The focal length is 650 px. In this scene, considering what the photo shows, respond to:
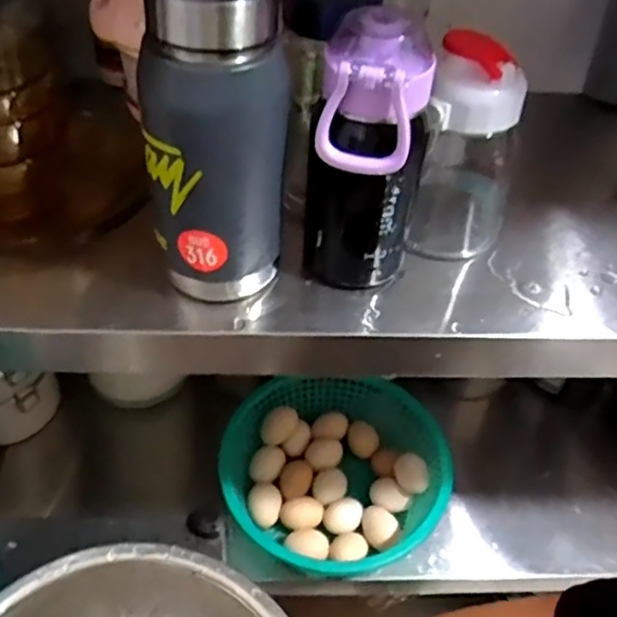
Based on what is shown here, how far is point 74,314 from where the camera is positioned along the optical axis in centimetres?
53.0

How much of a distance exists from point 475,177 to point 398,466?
426mm

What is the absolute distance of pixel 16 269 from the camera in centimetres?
51.8

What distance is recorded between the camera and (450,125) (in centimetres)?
45.6

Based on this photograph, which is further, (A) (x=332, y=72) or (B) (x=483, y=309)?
(B) (x=483, y=309)

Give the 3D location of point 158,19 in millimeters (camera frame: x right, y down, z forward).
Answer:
(-83, -159, 359)

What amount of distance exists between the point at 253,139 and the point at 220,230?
0.06 m

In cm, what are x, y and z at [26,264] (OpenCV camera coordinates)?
(-22.5, -3.5, 51.6)

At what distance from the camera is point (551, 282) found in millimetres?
519

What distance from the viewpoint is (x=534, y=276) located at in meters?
0.52

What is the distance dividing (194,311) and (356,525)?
0.44m

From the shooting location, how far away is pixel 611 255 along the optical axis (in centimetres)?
54.4

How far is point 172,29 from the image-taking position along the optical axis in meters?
0.36

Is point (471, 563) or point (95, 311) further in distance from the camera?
point (471, 563)

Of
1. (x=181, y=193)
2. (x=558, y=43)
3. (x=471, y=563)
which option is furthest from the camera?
(x=471, y=563)

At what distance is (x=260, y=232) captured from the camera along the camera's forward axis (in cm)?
46.7

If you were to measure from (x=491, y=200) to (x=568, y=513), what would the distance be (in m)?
0.52

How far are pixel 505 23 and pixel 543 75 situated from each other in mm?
90

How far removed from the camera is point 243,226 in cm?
44.9

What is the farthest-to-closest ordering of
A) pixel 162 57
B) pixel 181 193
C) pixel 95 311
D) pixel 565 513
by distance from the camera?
pixel 565 513, pixel 95 311, pixel 181 193, pixel 162 57

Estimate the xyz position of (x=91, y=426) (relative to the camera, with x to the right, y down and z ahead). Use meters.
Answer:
(-0.318, 0.173, 0.951)

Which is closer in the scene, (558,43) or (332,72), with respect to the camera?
(332,72)

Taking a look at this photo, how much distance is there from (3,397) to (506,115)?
694mm
